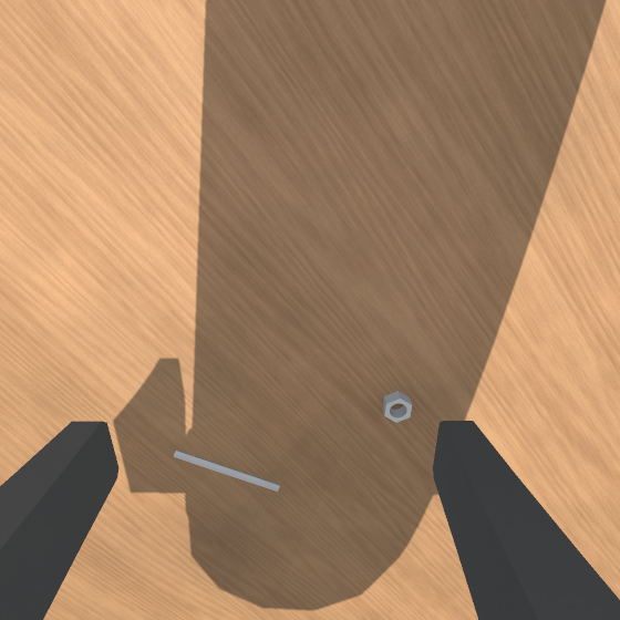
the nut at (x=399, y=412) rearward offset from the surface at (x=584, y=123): 0.04 meters
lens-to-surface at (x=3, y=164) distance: 0.13 meters
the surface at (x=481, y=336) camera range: 0.15 meters
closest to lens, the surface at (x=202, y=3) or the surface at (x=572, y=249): The surface at (x=202, y=3)
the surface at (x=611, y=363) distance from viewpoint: 0.15 meters
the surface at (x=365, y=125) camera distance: 0.12 meters
